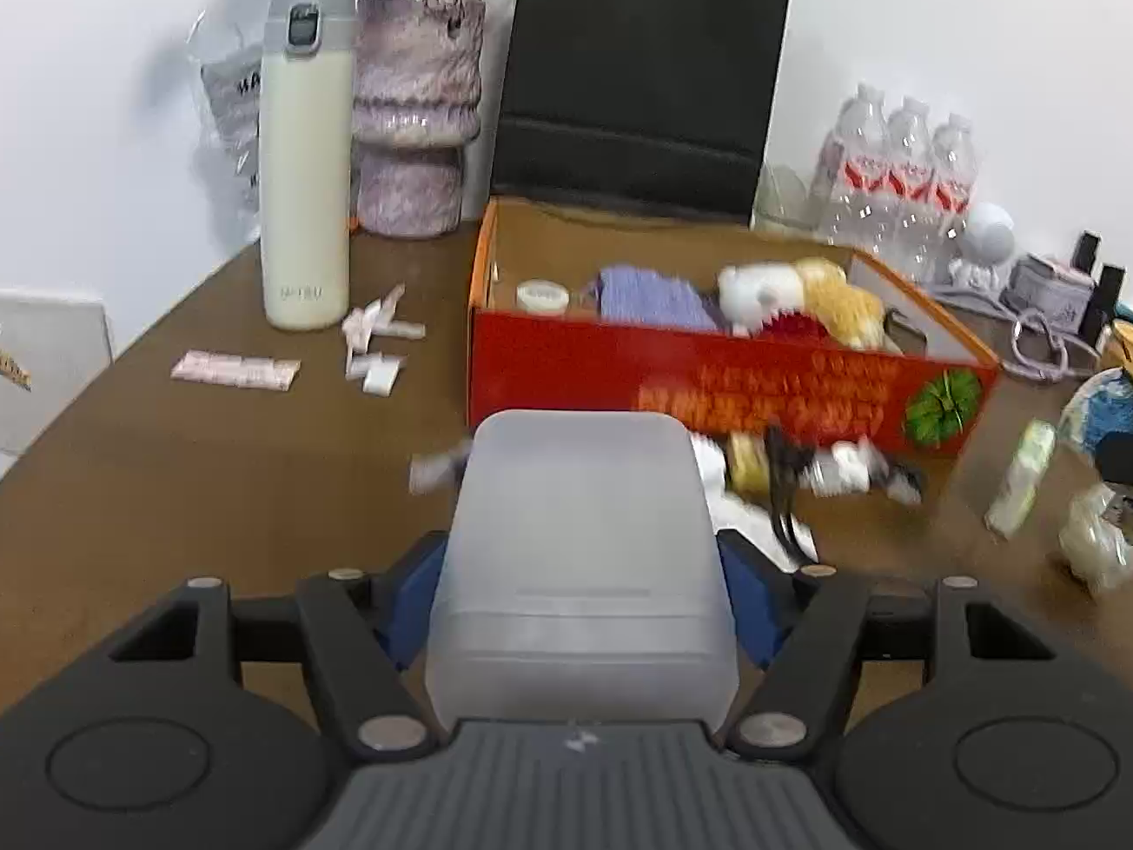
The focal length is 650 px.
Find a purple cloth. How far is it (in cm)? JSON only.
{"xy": [638, 296], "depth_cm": 50.6}
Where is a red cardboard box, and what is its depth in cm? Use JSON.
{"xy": [917, 406], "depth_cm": 35.8}
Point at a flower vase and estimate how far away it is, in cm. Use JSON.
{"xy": [415, 45], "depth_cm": 51.0}
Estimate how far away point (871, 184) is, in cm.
64.9
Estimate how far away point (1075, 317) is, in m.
0.705
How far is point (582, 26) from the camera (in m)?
0.527
